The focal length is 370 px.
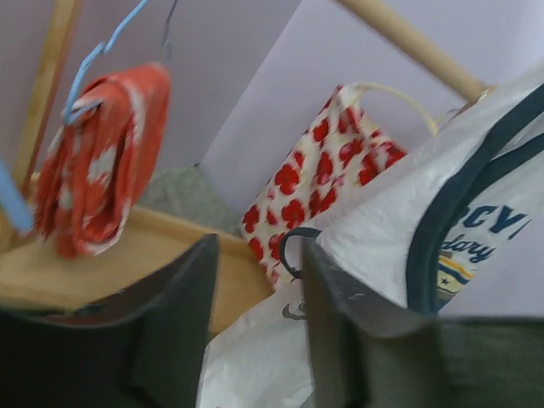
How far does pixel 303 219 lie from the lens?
2.492 feet

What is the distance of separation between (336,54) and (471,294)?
539 millimetres

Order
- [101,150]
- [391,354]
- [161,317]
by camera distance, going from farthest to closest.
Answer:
[101,150]
[161,317]
[391,354]

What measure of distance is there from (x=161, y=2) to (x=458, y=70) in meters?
0.450

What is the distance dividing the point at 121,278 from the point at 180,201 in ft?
0.897

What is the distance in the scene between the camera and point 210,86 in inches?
31.98

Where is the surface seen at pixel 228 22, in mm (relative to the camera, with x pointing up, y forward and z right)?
(348, 702, -83)

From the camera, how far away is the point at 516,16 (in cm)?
59.4

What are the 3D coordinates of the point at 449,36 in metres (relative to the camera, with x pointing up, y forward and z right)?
(0.301, 0.654, 0.320)

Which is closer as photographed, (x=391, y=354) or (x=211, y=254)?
(x=391, y=354)

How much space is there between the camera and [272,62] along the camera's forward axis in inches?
33.58

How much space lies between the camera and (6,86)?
19.99 inches

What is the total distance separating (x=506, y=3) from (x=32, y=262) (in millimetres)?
873

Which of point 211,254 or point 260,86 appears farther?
point 260,86

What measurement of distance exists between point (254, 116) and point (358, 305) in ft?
2.832

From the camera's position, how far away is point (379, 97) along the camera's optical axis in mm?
735

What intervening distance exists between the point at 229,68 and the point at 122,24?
0.298 metres

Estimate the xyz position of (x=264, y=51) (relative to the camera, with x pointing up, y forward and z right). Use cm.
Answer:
(35.0, 84.4, -1.7)

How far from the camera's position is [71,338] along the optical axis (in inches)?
1.73

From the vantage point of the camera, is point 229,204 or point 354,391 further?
point 229,204

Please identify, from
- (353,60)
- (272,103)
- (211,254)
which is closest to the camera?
(211,254)

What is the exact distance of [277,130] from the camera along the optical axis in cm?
87.9

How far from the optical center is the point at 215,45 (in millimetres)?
725
